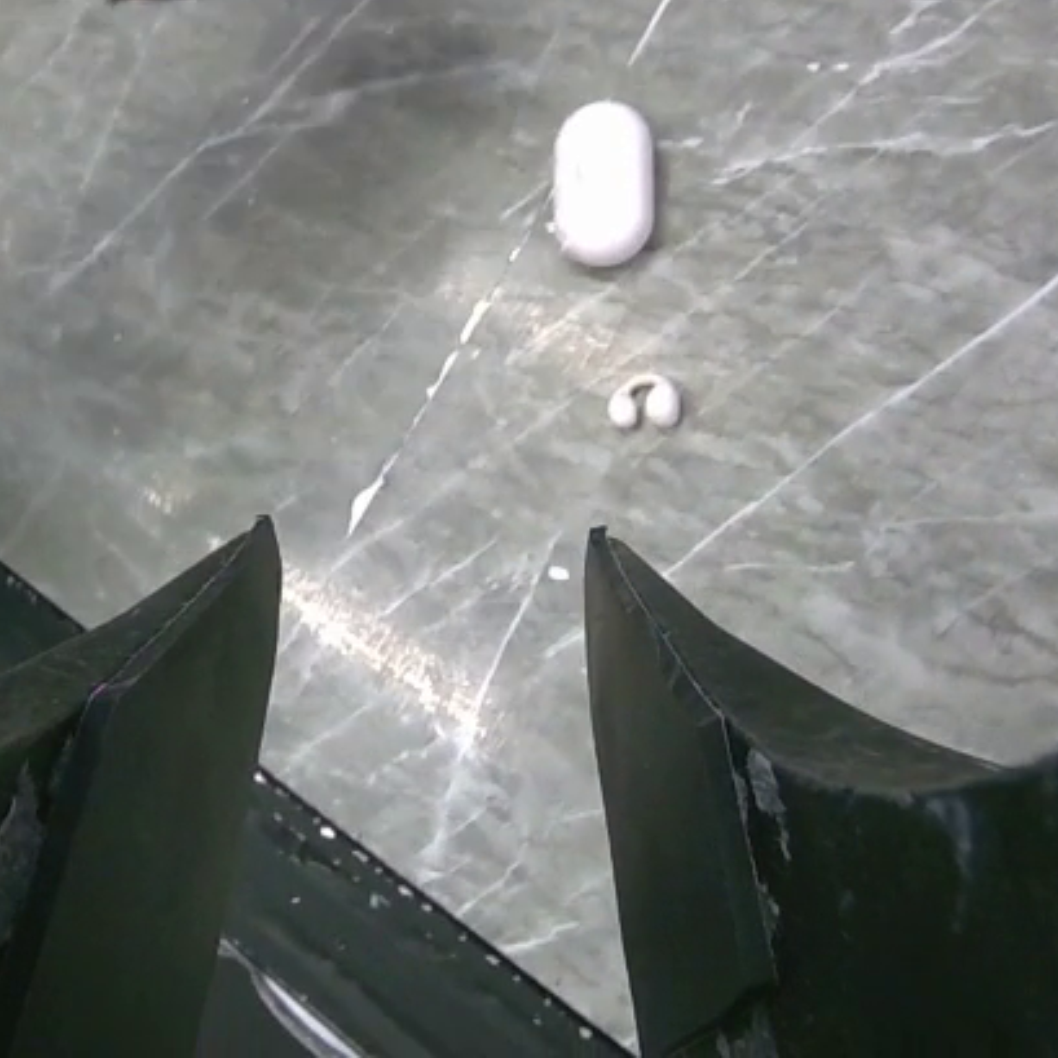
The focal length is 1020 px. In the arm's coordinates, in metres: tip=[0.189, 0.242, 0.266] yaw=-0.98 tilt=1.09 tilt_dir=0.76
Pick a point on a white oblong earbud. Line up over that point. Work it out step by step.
White oblong earbud: at (660, 404)
Where the gripper would land: (656, 602)
Offset right in the picture ≈ 0.005 m
Offset up in the picture ≈ 0.075 m
Picture right, in the arm's axes = (cos(yaw), sin(yaw)) = (cos(-0.98), sin(-0.98)) = (0.557, -0.830)
Picture up, in the arm's axes = (-sin(yaw), cos(yaw)) = (0.830, 0.557)
Move = offset right × picture right + offset up × picture up = 0.005 × (0.557, -0.830) + 0.075 × (0.830, 0.557) = (0.065, 0.038) m
Target = tip + move = (0.189, 0.242) + (0.065, 0.038) = (0.254, 0.280) m
Distance to move = √(0.065² + 0.038²) = 0.075 m
Lined up already (within 0.02 m)? 0.075 ≥ 0.02, so no
